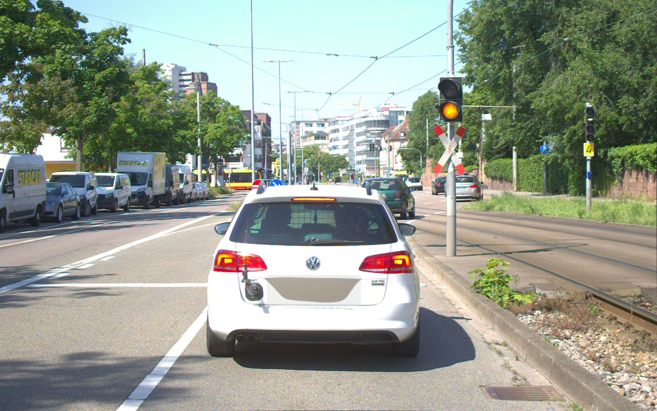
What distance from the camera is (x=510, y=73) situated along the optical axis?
64526mm

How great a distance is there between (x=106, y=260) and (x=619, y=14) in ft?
144

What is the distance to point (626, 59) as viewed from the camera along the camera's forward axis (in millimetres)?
56073

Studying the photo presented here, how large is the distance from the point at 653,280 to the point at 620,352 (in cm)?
514

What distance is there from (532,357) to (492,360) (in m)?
0.36

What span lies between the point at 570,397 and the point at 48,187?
3352cm

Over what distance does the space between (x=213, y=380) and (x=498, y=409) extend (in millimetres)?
2234

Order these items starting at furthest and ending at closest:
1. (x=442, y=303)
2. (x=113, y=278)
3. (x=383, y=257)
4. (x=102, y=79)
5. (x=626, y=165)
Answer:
(x=102, y=79)
(x=626, y=165)
(x=113, y=278)
(x=442, y=303)
(x=383, y=257)

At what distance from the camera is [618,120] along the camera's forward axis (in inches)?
2247

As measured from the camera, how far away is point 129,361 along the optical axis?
31.9 feet

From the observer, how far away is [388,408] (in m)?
7.94

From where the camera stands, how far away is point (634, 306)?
12.0 metres

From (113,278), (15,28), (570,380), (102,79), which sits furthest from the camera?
(102,79)

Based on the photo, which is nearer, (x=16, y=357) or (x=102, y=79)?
(x=16, y=357)

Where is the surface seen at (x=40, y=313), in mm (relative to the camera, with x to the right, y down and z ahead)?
(-3194, 1243, 13093)

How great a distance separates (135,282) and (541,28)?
172 ft

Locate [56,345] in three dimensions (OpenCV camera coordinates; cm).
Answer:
(-243, 129, 1057)

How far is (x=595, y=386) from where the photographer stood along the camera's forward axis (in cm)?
804

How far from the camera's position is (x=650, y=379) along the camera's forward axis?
29.3ft

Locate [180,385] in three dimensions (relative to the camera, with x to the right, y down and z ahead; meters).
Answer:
(-1.08, 1.35, 8.67)

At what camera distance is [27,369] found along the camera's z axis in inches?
365

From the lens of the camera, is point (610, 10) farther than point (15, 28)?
Yes

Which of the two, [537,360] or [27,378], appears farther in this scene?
[537,360]
